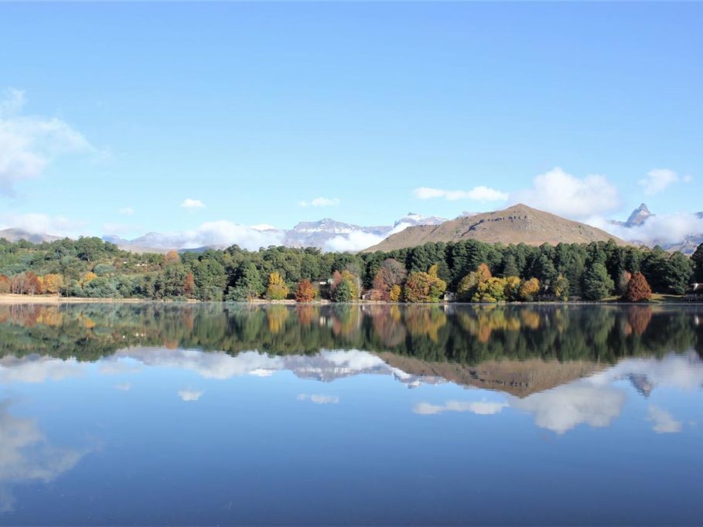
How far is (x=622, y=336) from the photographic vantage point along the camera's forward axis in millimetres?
44414

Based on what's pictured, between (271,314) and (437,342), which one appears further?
(271,314)

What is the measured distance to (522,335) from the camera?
44127mm

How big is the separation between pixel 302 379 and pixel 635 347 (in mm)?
21739

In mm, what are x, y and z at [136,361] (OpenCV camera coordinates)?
(-10905, 4960, 31740)

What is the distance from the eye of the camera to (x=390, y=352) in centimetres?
3507

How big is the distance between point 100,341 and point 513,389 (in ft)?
93.5

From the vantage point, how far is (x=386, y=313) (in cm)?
7978

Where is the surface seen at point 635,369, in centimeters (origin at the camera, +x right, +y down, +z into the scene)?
(1246, 467, 2811)

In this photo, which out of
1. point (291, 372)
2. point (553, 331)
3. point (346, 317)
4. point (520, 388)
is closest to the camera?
point (520, 388)

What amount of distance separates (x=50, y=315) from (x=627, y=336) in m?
57.9

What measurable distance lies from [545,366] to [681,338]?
18333 mm

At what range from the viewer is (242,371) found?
1112 inches

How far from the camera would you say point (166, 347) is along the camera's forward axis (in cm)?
3774

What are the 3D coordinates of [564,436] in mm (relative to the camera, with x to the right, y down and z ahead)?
(5454, 4437, 16377)

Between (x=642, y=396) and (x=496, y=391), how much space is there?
482cm

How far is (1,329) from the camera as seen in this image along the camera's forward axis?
4823cm

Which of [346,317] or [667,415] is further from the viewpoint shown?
[346,317]

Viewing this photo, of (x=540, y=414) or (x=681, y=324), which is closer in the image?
(x=540, y=414)

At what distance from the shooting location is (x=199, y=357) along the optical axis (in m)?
33.0

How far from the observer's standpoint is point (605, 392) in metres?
22.3

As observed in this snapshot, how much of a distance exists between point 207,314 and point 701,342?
54009 mm

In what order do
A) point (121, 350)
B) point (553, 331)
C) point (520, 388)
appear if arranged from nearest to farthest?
1. point (520, 388)
2. point (121, 350)
3. point (553, 331)
